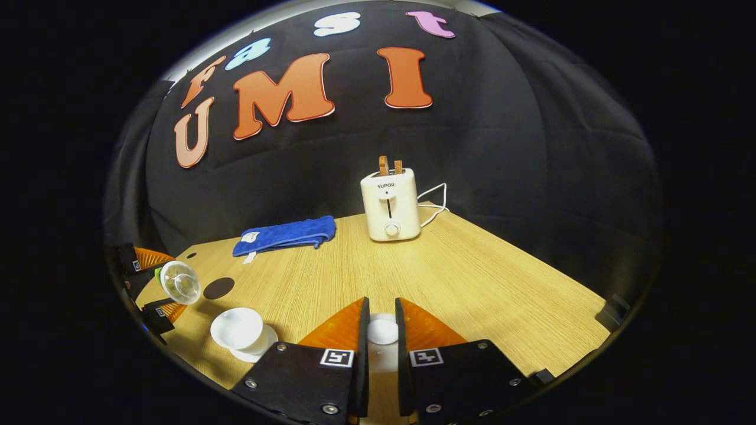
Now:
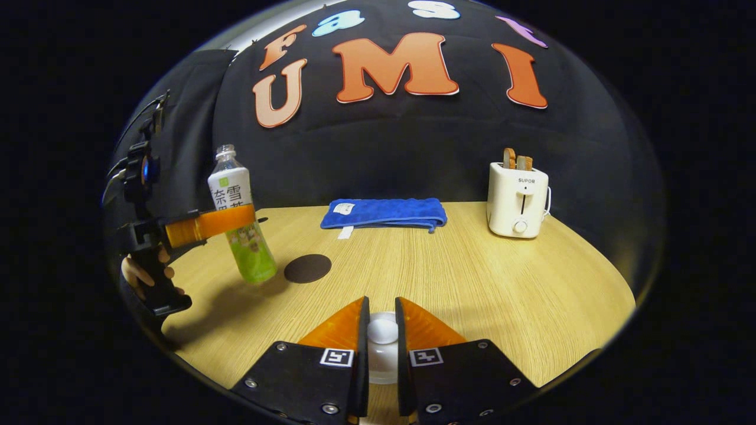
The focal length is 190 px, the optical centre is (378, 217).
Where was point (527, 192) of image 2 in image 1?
[387, 196]
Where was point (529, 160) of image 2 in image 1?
[398, 164]
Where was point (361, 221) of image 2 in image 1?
[261, 246]
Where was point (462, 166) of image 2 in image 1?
[347, 181]
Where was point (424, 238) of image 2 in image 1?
[309, 253]
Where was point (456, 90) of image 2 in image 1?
[331, 109]
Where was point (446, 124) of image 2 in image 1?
[325, 145]
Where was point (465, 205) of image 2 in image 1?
[358, 217]
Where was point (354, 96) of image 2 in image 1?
[246, 132]
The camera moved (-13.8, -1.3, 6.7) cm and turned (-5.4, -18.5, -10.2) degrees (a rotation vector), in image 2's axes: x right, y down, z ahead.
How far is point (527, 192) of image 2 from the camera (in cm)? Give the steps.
Same point in image 1: (387, 196)
Lens distortion: too large to triangulate
Depth by eye ≈ 29.1 cm
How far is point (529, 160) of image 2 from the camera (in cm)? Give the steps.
Same point in image 1: (398, 164)
Lens distortion: too large to triangulate
Depth by eye ≈ 32.0 cm
